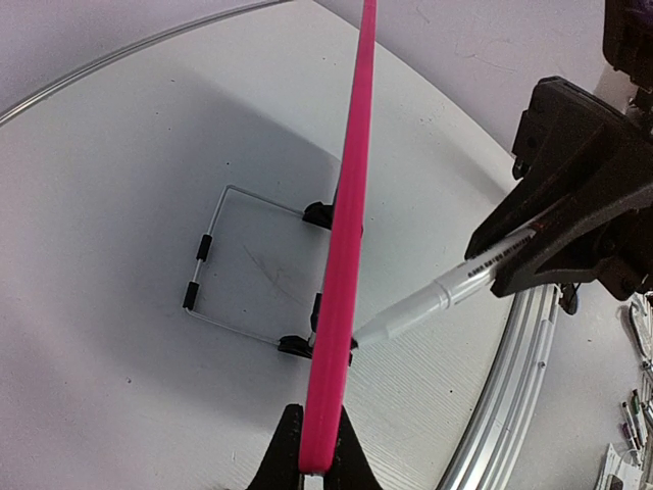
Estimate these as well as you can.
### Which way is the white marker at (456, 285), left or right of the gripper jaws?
Right

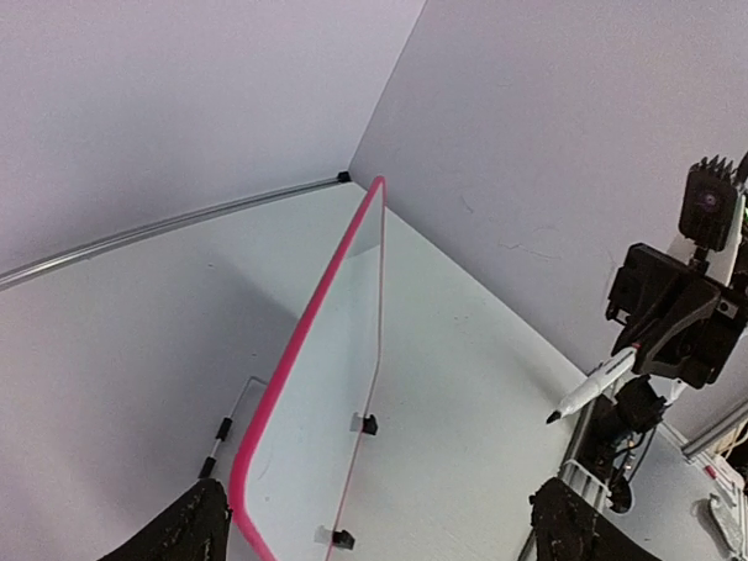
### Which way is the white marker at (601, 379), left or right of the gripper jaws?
Right

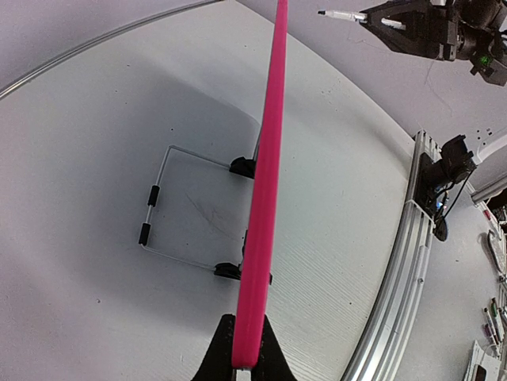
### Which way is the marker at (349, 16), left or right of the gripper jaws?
Right

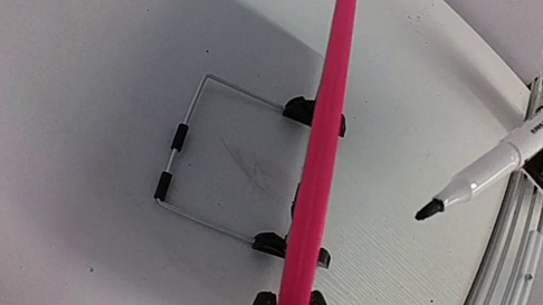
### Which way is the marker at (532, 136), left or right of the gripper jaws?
Right

